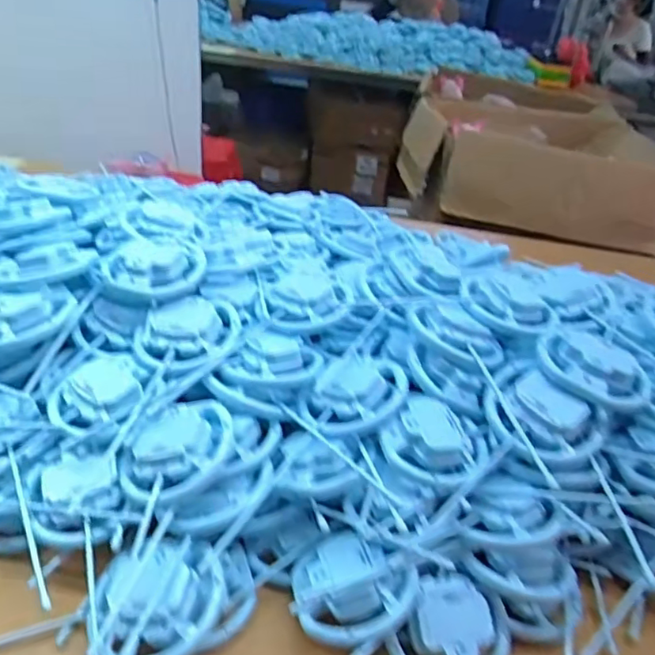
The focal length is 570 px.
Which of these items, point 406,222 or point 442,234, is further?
point 406,222

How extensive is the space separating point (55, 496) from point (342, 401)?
25.6cm

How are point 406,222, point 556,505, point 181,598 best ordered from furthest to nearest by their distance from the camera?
1. point 406,222
2. point 556,505
3. point 181,598

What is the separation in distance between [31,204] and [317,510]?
51.6 cm

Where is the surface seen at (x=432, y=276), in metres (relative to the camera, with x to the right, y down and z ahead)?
(0.117, -0.057, 0.635)

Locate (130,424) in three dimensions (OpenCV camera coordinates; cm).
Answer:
(-17.1, 8.4, 49.6)

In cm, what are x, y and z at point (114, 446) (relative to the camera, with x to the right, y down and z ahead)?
(-17.9, 10.0, 48.0)

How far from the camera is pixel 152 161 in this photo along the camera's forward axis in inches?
83.38

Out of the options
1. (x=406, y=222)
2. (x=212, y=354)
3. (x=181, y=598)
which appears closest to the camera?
(x=181, y=598)

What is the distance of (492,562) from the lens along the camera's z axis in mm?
484

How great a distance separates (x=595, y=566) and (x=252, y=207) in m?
0.67

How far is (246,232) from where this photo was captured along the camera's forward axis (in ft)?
2.48

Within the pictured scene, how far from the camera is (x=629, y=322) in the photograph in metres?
0.62

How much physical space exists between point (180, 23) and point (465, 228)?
1.32m

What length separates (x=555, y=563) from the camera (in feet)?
1.62

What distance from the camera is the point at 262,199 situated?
0.93 m

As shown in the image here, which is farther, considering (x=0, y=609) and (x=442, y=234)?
(x=442, y=234)

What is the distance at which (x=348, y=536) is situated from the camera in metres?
0.49

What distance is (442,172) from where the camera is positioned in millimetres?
1684

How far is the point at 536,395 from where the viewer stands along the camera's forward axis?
20.43 inches

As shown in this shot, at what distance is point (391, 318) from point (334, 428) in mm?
164

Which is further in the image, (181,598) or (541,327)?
(541,327)

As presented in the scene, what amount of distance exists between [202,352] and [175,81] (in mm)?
1936
